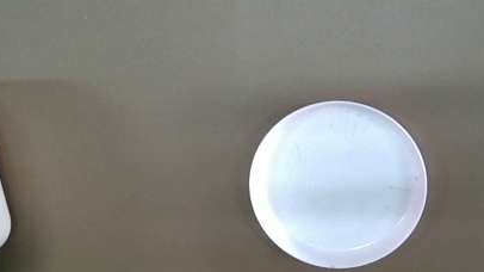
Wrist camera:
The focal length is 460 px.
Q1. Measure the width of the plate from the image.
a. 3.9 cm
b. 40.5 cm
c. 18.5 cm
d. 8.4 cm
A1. c.

